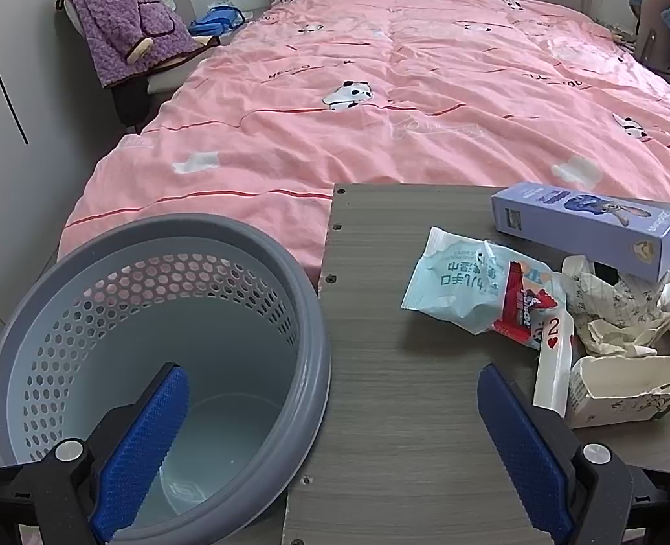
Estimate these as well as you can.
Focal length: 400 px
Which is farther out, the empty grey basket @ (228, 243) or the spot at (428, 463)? The empty grey basket @ (228, 243).
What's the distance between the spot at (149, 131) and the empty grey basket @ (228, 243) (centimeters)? 55.8 cm.
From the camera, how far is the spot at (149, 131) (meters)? 0.705 m.
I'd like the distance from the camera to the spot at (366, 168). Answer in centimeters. 52.8 cm.
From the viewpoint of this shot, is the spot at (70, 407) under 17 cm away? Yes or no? No.
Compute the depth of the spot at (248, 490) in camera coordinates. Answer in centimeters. 16.7 cm.
